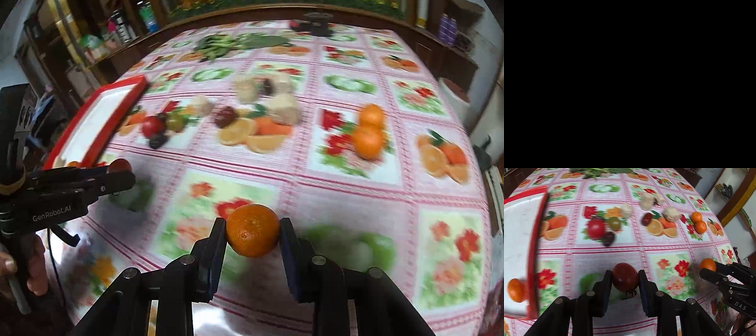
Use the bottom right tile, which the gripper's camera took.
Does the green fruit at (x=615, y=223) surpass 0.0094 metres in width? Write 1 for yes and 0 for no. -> 1
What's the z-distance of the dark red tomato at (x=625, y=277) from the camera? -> 0.103 metres
